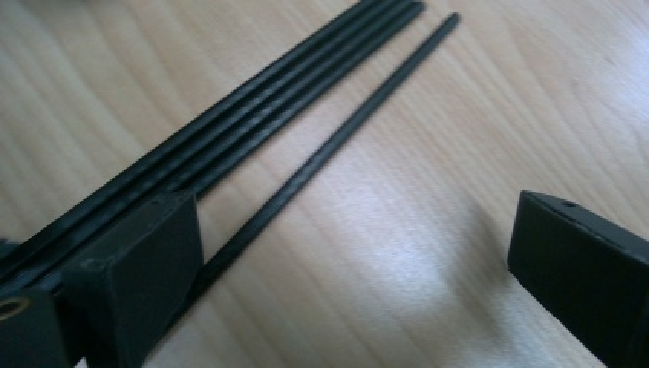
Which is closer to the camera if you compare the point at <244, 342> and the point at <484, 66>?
The point at <244, 342> is closer.
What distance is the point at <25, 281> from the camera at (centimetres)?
It's roughly 8.9 cm from the lens.
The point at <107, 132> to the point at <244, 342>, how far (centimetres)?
About 7.8 cm, straight-line.
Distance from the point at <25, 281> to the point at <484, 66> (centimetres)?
They're about 15.7 cm apart.
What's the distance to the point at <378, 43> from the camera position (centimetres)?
It's roughly 11.7 cm from the lens.
